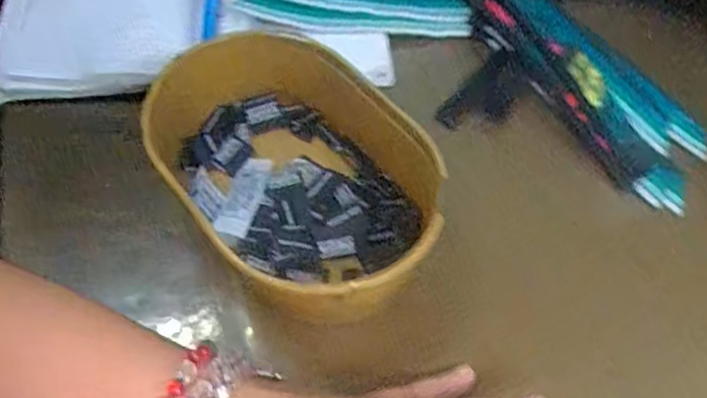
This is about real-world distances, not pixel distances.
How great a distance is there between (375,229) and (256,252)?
0.070 meters

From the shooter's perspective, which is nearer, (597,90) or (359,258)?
(359,258)

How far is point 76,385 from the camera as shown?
0.274m

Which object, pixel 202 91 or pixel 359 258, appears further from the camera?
pixel 202 91

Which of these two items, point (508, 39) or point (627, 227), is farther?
point (508, 39)

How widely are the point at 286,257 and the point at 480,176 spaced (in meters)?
0.140

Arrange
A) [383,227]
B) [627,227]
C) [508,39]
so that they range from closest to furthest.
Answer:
[383,227] → [627,227] → [508,39]

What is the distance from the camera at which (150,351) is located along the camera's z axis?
0.275 metres

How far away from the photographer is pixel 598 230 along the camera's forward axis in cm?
38.8

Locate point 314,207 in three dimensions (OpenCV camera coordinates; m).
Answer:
(-0.024, 0.005, 0.369)

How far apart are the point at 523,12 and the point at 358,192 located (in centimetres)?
19.7

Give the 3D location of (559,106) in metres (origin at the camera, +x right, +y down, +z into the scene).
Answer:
(0.142, -0.064, 0.415)

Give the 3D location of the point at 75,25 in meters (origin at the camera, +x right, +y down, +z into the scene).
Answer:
(-0.275, -0.172, 0.597)

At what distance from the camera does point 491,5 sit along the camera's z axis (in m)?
0.452

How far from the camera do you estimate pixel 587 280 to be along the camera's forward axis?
15.11 inches

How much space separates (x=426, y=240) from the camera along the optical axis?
300mm

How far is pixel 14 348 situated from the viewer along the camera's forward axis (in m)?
0.282

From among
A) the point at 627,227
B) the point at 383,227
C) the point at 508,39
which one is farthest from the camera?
the point at 508,39

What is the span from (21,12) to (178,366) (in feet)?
1.747

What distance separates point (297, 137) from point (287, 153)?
13mm

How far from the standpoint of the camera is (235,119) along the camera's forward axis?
0.411 metres

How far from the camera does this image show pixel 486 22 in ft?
1.504

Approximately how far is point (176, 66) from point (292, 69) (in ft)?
0.248
